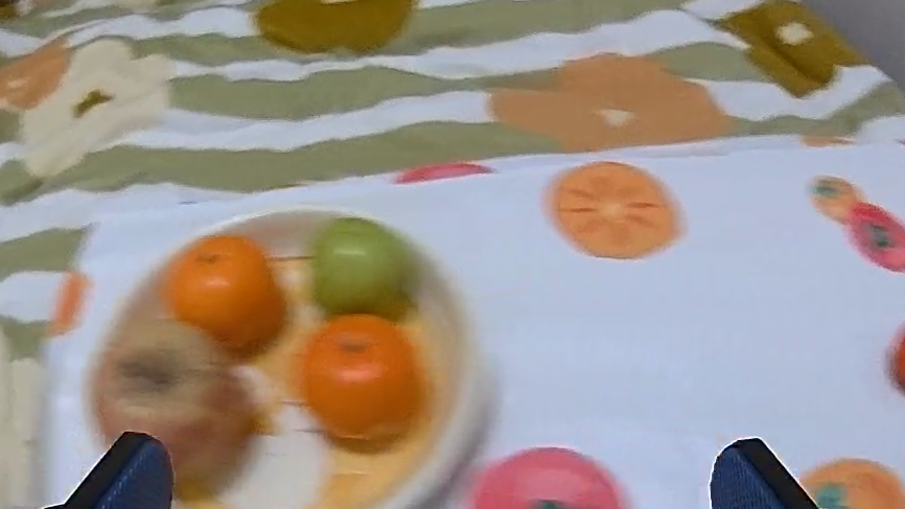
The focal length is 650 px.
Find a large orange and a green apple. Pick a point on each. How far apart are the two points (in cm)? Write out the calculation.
Large orange: at (218, 283), depth ≈ 30.1 cm
Green apple: at (357, 264), depth ≈ 30.9 cm
Offset in the image plane ≈ 6.9 cm
Depth offset = 30.9 − 30.1 = 0.8 cm
Distance = √(offset in the image plane² + depth offset²) = √(6.9² + 0.8²) = 6.9 cm
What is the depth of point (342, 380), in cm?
26.6
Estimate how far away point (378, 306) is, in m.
0.315
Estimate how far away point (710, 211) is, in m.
0.388
